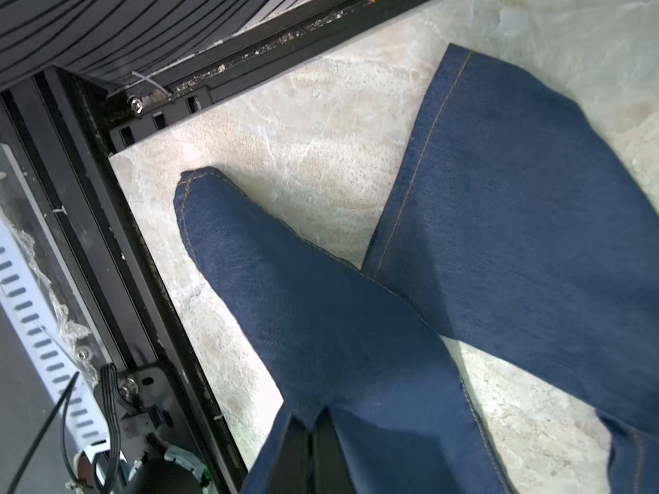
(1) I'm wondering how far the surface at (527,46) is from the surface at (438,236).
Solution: 121 mm
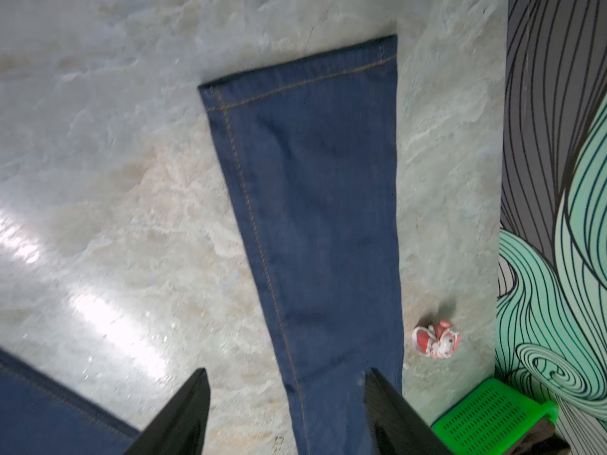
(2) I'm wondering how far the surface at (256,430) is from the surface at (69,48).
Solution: 392 mm
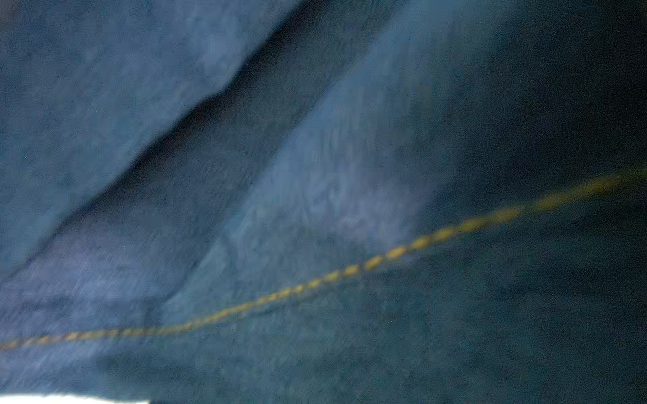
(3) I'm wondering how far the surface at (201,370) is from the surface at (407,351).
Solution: 65 mm
